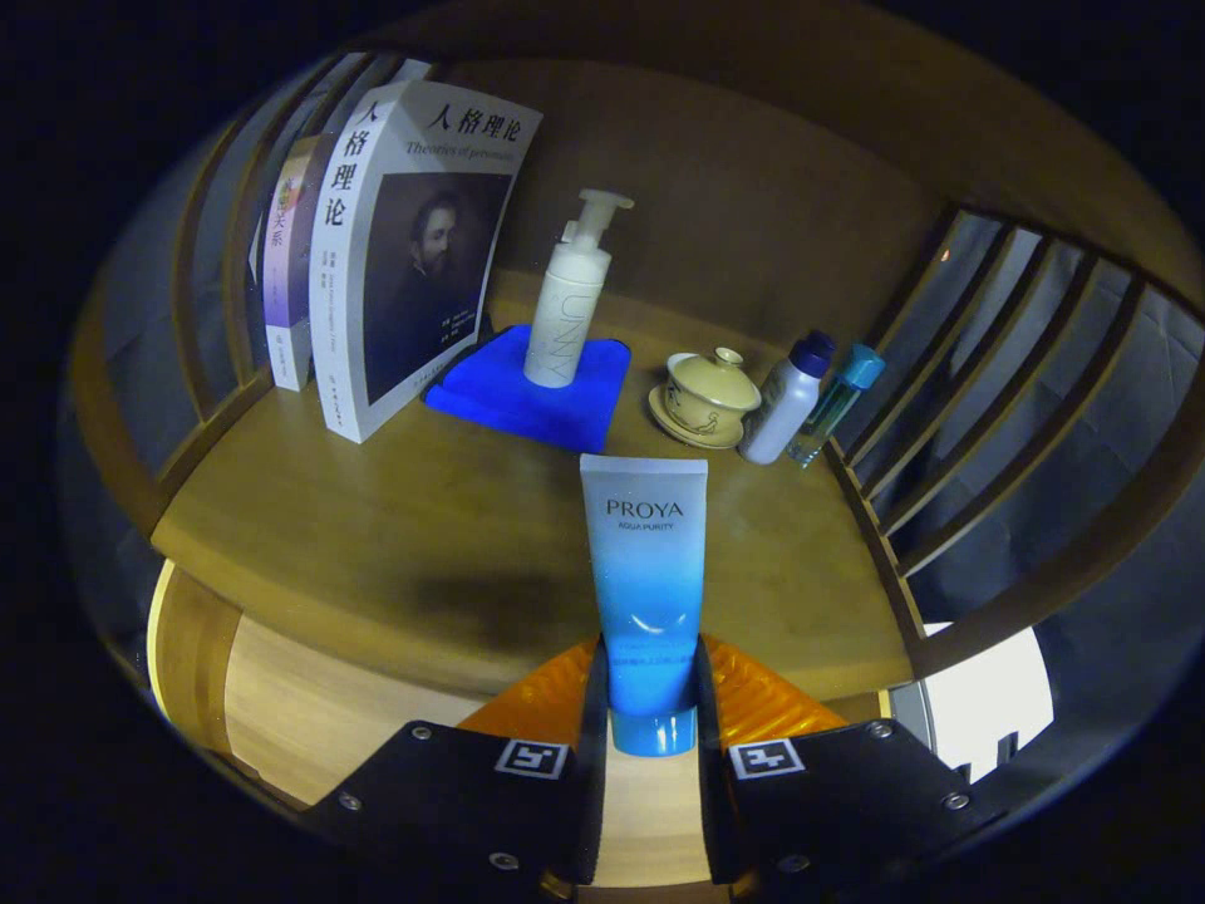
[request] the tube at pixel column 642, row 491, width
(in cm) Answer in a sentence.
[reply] Measured across, the tube at pixel column 642, row 491 comes to 3 centimeters.
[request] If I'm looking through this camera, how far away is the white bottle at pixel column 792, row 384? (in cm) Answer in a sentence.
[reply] The depth of the white bottle at pixel column 792, row 384 is 29 centimeters.
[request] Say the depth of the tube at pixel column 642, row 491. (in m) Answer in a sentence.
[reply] From the viewpoint of this photo, the tube at pixel column 642, row 491 is 0.11 meters away.
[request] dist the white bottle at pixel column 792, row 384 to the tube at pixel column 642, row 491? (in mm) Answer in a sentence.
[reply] The distance of the white bottle at pixel column 792, row 384 from the tube at pixel column 642, row 491 is about 227 millimeters.
